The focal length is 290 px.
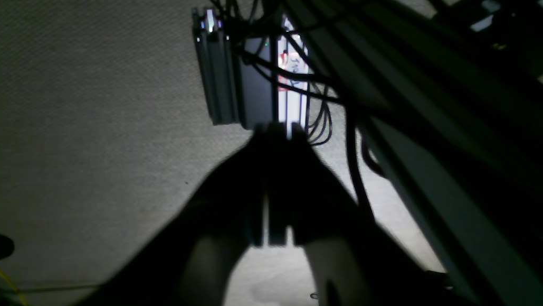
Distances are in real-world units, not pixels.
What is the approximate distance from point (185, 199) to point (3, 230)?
1.882 ft

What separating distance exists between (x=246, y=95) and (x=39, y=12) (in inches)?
16.34

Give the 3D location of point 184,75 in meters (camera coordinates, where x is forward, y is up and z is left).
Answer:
(0.649, 0.170, 0.191)

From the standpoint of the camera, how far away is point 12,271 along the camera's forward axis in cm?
100.8

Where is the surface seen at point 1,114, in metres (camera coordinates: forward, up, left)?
(0.665, 0.087, 0.615)

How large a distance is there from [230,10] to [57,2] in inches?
12.55

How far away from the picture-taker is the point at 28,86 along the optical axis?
633mm

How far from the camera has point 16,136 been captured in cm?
69.9

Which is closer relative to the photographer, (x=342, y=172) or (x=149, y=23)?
(x=149, y=23)

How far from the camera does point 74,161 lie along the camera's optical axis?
2.479ft

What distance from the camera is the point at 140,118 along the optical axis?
0.701 meters

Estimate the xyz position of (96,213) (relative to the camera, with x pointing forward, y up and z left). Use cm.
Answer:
(87.8, -18.5, 53.3)

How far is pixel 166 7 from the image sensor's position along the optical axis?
570mm

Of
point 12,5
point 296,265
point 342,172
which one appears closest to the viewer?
point 12,5

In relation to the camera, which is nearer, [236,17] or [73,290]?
[236,17]

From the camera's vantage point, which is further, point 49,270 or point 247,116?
point 49,270

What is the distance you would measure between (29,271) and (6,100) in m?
0.715

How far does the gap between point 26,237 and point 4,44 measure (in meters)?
0.639

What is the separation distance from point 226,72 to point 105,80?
0.860ft

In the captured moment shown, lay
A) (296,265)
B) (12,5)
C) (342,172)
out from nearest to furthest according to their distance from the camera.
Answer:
(12,5)
(342,172)
(296,265)

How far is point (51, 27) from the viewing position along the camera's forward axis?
57.2cm

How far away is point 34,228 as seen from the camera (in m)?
0.890

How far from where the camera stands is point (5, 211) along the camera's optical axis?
0.839 metres
